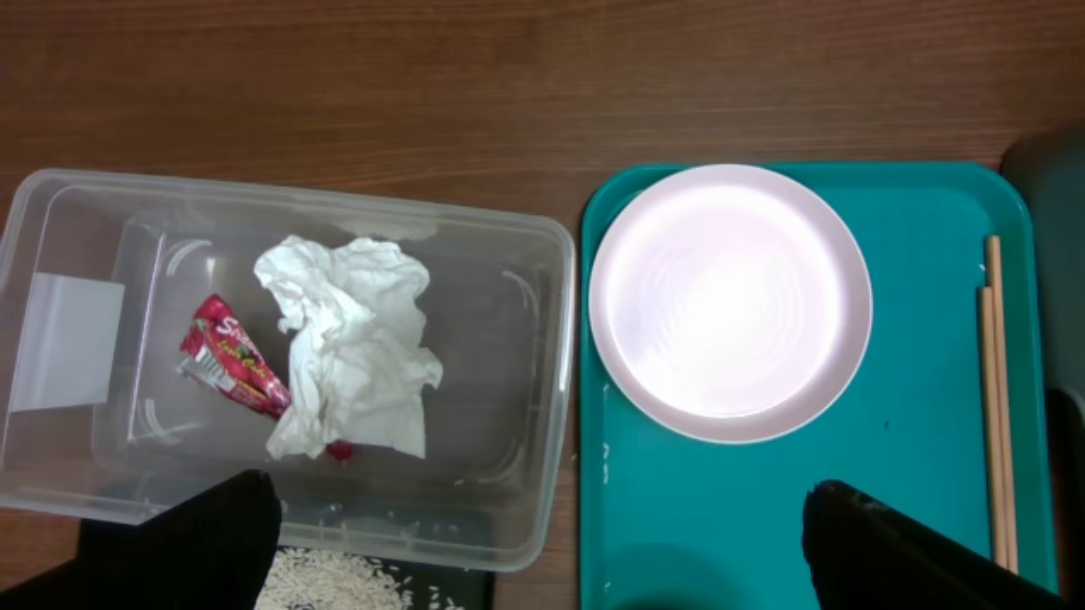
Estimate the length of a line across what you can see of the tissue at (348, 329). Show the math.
True size ~ 12.6 cm
Edge pixels: (343, 248), (356, 442)
Size in pixels = sqrt((356 - 343)**2 + (442 - 248)**2) = 194 px
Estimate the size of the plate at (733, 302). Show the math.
True size ~ 18.8 cm
Edge pixels: (630, 203), (830, 403)
Size in pixels = sqrt((830 - 630)**2 + (403 - 203)**2) = 283 px
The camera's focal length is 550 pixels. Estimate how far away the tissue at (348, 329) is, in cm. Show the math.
Depth = focal length * true size / size in pixels = 550 * 12.6 / 194 = 35.7 cm
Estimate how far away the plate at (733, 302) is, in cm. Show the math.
Depth = focal length * true size / size in pixels = 550 * 18.8 / 283 = 36.5 cm
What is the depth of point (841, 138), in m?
0.397
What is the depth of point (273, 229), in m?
0.374
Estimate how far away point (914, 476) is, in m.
0.370
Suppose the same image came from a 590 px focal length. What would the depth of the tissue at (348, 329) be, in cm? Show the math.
Depth = focal length * true size / size in pixels = 590 * 12.6 / 194 = 38.3 cm
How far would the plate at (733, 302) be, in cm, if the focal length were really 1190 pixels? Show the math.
Depth = focal length * true size / size in pixels = 1190 * 18.8 / 283 = 79.1 cm
